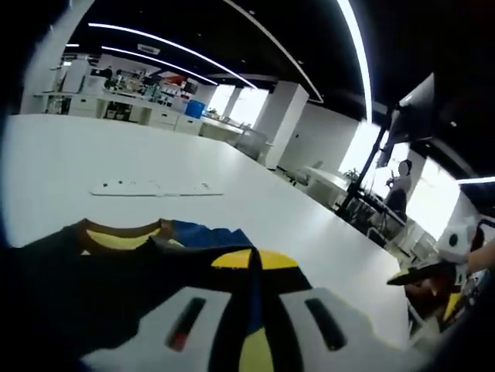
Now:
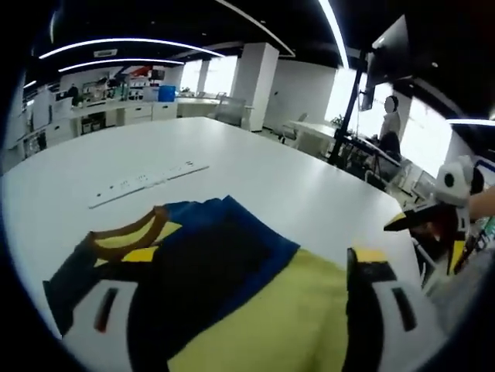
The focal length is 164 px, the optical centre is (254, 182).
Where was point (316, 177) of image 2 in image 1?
[322, 226]
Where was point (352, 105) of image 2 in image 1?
[370, 162]
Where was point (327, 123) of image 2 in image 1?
[340, 175]
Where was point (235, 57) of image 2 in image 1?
[266, 92]
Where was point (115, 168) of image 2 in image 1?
[129, 165]
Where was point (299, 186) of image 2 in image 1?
[307, 234]
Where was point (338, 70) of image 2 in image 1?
[361, 123]
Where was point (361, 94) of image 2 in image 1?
[380, 150]
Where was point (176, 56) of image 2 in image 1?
[212, 76]
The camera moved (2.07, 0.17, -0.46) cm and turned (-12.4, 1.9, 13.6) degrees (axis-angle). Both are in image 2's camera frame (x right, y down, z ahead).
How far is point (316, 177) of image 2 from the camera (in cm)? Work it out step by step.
Same point in image 1: (322, 226)
Lens distortion: too large to triangulate
Estimated depth ≈ 47.3 cm
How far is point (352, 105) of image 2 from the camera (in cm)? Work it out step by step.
Same point in image 1: (370, 162)
Lens distortion: too large to triangulate
Estimated depth ≈ 66.3 cm
